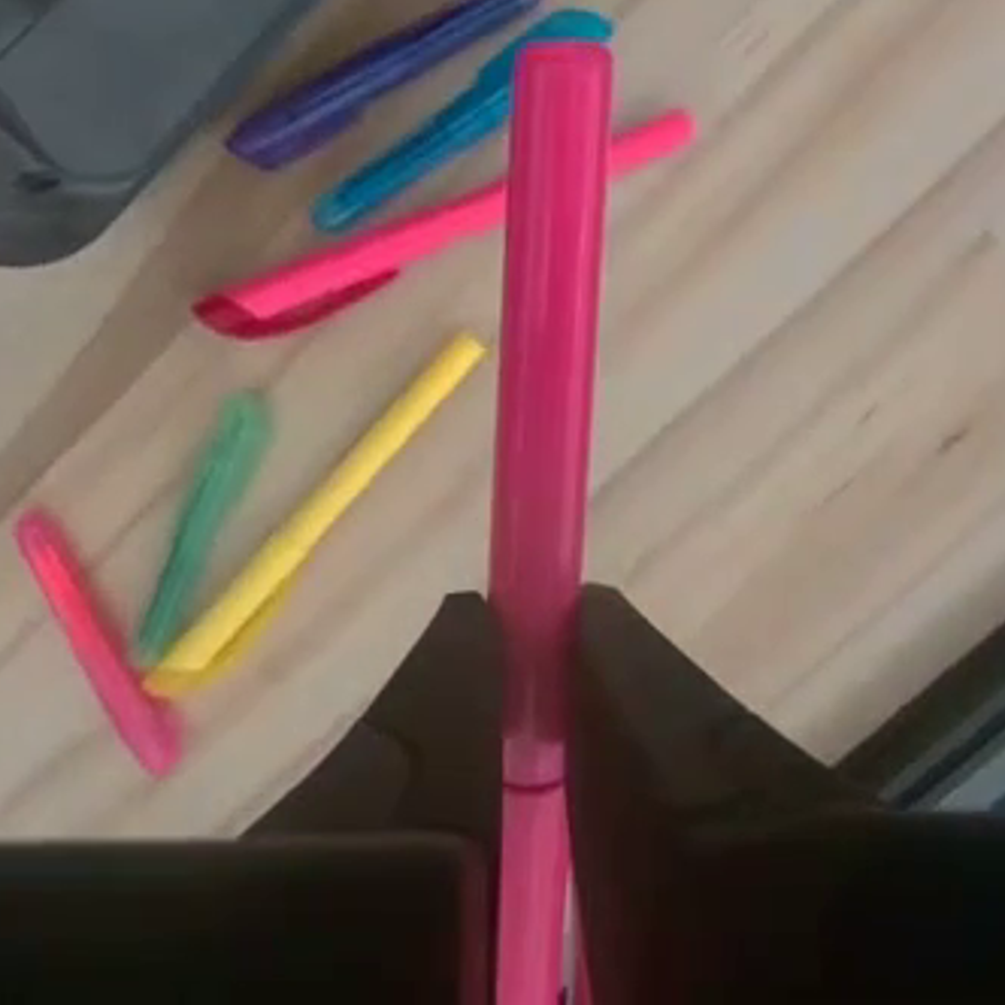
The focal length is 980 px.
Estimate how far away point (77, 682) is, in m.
0.299
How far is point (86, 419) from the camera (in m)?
0.269
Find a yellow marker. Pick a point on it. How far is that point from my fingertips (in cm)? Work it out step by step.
Where the fingertips would meet: at (517, 633), depth: about 10.9 cm
Yellow marker: at (237, 612), depth: about 28.3 cm
Forward = object depth - fingertip depth = 28.3 - 10.9 = 17.4 cm
Right of the fingertips: about -6.4 cm
Down from the fingertips: about 2.4 cm
Total distance = sqrt(forward^2 + right^2 + down^2) = sqrt(17.4^2 + (-6.4)^2 + 2.4^2) = 18.7 cm
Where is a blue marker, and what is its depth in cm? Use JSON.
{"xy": [473, 116], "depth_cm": 25.3}
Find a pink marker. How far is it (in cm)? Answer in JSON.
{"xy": [561, 95], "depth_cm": 9.7}
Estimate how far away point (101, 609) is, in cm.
28.6
